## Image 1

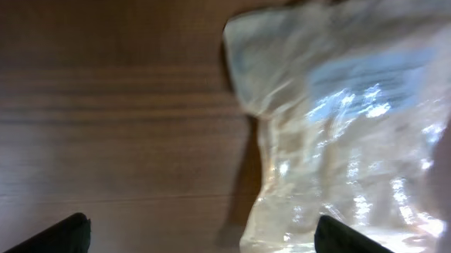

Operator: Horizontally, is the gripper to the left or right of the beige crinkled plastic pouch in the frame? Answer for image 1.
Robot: left
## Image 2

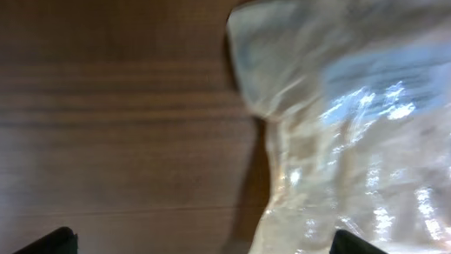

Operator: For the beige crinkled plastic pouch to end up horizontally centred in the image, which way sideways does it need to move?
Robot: left
